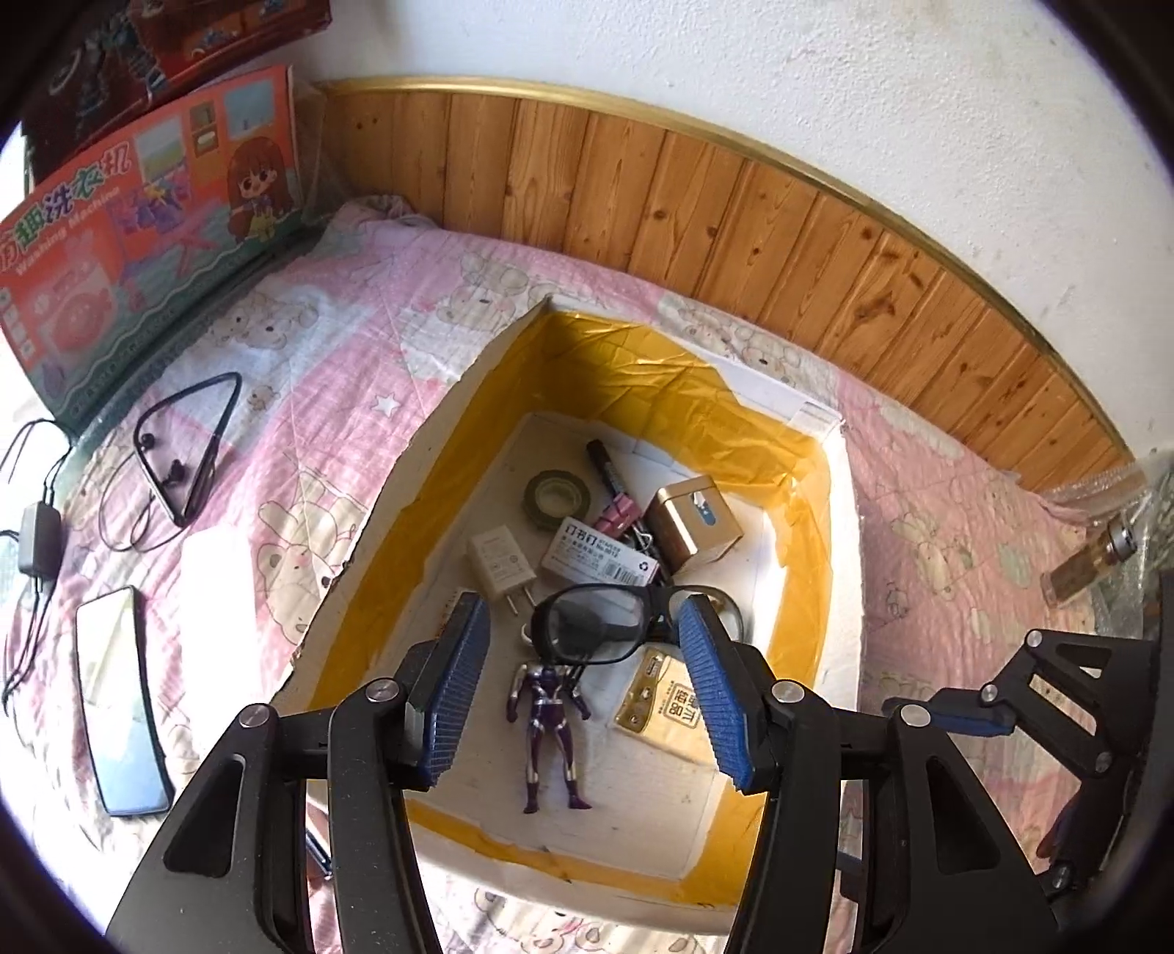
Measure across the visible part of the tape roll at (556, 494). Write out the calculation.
Physical size: about 4.9 cm
Edges: (524, 510), (586, 486)
Size in the image = sqrt((586 - 524)^2 + (510 - 486)^2) = 66 px
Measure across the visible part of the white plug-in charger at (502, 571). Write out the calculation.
Physical size: about 3.3 cm
Edges: (479, 581), (527, 562)
Size in the image = sqrt((527 - 479)^2 + (581 - 562)^2) = 52 px
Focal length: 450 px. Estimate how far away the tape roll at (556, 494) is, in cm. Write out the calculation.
Distance = focal length * physical size / size in the image = 450 * 4.9 / 66 = 33.4 cm
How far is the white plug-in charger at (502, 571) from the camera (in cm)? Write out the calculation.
Distance = focal length * physical size / size in the image = 450 * 3.3 / 52 = 28.6 cm
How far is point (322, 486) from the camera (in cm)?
30.0
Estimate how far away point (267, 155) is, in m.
0.379
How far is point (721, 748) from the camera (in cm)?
7.4
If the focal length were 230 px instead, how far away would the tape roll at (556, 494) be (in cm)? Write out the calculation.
Distance = focal length * physical size / size in the image = 230 * 4.9 / 66 = 17.1 cm
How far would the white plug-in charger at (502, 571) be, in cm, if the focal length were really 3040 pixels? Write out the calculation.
Distance = focal length * physical size / size in the image = 3040 * 3.3 / 52 = 192.9 cm
